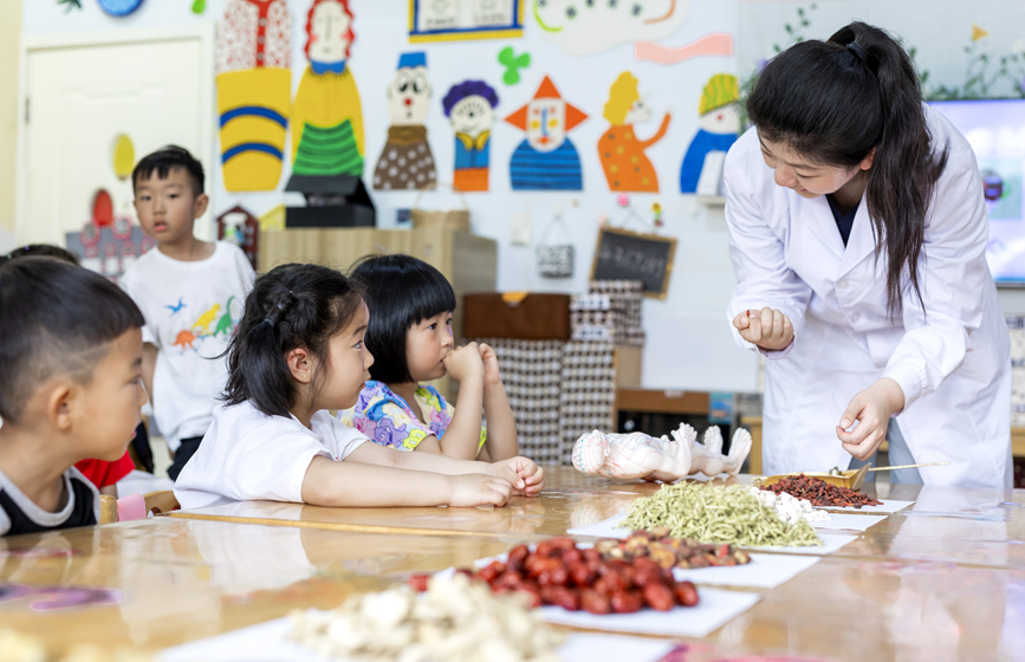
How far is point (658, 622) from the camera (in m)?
0.712
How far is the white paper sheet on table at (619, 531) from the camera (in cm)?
112.8
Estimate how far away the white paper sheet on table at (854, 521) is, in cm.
127.1
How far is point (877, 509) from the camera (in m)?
1.440
